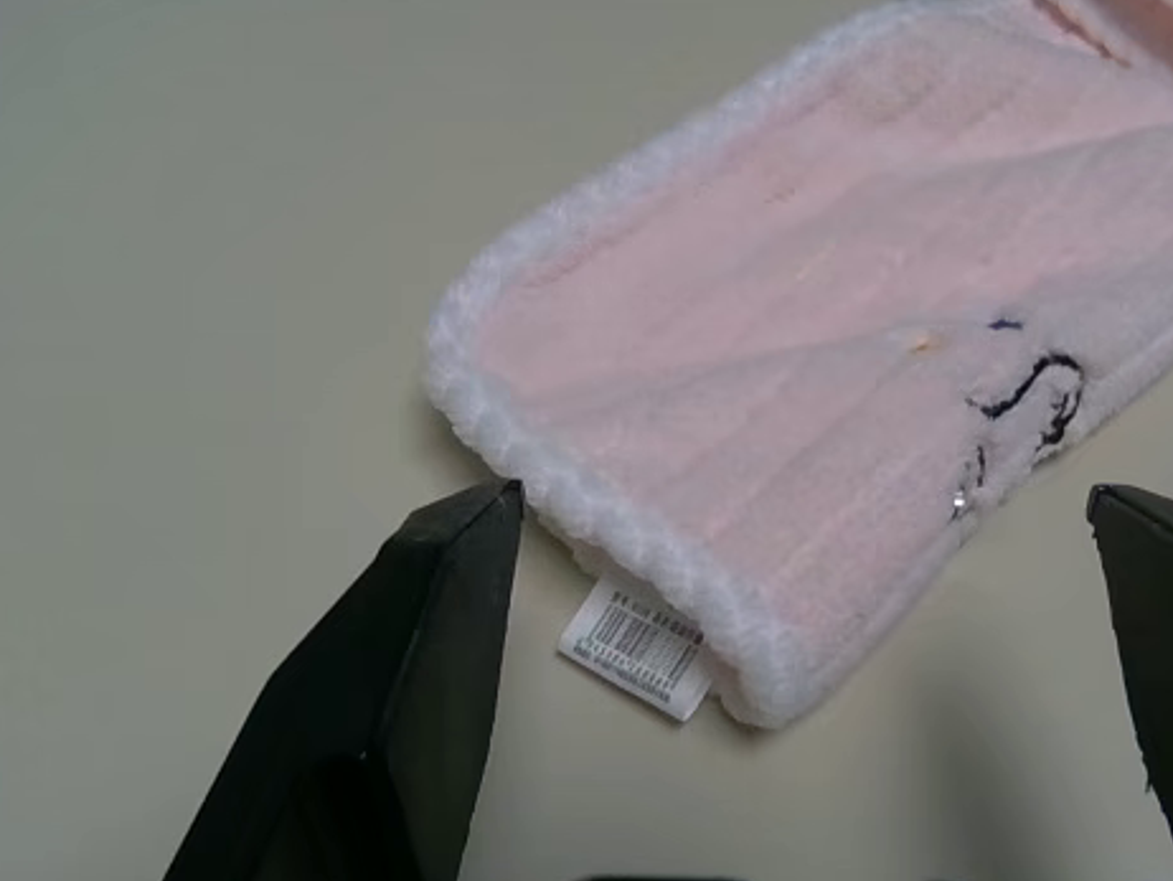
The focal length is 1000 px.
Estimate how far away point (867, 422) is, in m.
0.17
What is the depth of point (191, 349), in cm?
19.5
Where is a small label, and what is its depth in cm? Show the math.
Location: (643, 648)
Edges: (578, 610), (706, 687)
Apparent size = √((706 - 578)² + (687 - 610)²) = 149 px
Physical size ≈ 2.4 cm
Distance = focal length · physical size / apparent size = 1000 · 2.4 / 149 = 16.1 cm
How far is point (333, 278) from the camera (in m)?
0.21
